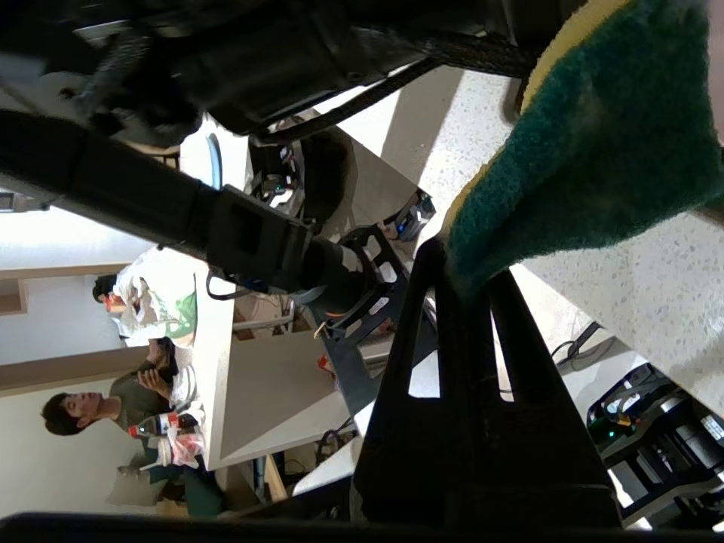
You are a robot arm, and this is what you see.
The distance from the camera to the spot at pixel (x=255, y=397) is 192 cm.
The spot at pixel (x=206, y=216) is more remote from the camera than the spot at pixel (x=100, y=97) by 23 cm.
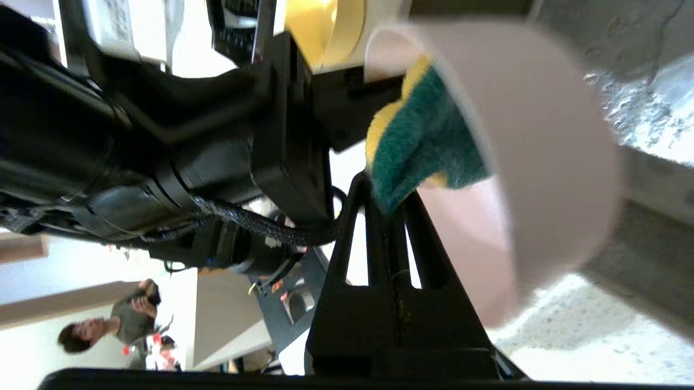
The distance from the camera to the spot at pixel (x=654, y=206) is 36 cm.
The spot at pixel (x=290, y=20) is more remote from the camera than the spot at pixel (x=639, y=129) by 8 cm.
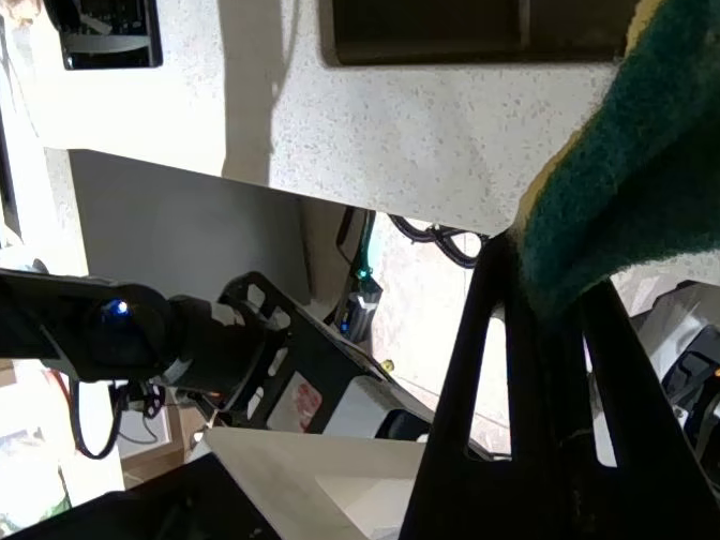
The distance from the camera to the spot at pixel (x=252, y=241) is 224 cm.
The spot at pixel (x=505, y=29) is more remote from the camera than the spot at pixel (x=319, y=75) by 10 cm.
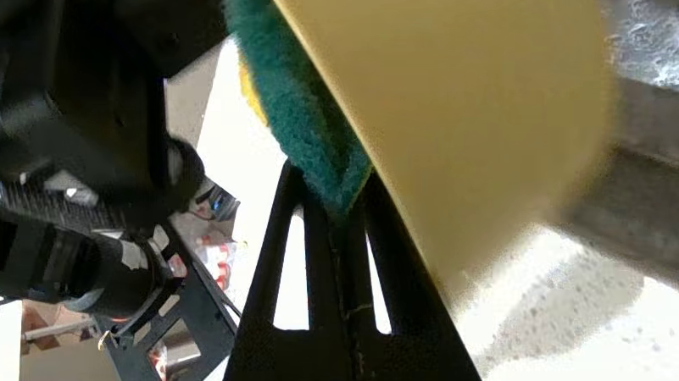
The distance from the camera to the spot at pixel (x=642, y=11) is 43 cm.
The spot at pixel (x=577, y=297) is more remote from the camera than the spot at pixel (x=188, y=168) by 11 cm.
